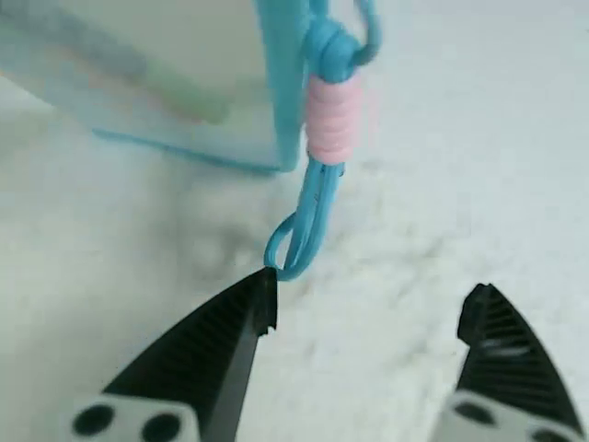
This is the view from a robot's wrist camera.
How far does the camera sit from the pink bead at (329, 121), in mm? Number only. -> 133
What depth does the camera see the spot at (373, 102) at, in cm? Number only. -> 28.0
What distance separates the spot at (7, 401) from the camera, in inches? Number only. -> 7.4
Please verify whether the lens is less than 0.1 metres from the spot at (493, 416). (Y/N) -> Y
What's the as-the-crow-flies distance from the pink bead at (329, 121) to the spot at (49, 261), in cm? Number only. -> 17.0
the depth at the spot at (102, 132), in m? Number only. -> 0.241
